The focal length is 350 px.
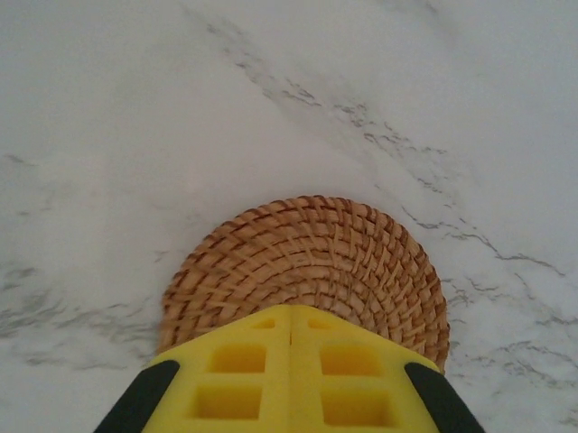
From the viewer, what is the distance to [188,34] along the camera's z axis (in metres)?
0.120

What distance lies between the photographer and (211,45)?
0.121 m

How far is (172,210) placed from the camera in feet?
0.384

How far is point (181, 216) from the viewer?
11.8cm

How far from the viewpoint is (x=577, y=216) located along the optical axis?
0.158 m

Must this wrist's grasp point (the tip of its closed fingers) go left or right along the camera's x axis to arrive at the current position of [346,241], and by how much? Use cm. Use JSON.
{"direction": "right", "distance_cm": 2.0}

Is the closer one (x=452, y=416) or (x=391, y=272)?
(x=452, y=416)

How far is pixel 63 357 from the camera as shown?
0.109 meters

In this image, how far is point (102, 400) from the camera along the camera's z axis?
11.1cm

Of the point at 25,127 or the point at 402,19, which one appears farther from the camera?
the point at 402,19

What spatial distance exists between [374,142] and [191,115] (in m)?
0.068

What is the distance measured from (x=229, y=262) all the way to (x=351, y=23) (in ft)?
0.329

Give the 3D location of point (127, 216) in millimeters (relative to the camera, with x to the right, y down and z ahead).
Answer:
(-52, 0, 114)

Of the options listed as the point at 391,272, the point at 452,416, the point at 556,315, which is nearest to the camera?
the point at 452,416

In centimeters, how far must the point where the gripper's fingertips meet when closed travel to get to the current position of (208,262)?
3.6

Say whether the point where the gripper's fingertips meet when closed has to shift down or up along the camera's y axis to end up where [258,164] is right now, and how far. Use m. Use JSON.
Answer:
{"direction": "up", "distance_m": 0.047}

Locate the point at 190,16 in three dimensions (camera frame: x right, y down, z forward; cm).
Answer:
(-3.3, -6.8, 12.0)

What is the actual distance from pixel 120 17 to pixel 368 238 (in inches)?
4.43

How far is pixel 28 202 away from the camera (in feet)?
0.352

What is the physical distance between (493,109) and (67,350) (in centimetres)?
18.3

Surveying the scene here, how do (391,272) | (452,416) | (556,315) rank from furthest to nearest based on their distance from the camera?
(556,315)
(391,272)
(452,416)

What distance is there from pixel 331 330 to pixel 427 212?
8.2 centimetres

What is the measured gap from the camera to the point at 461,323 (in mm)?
142

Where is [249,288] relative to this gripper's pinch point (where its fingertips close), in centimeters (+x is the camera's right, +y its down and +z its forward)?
(-1.4, -0.5, 2.2)

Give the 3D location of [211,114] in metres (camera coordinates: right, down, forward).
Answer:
(-0.026, -0.035, 0.121)

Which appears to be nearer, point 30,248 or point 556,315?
point 30,248

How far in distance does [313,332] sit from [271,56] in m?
0.097
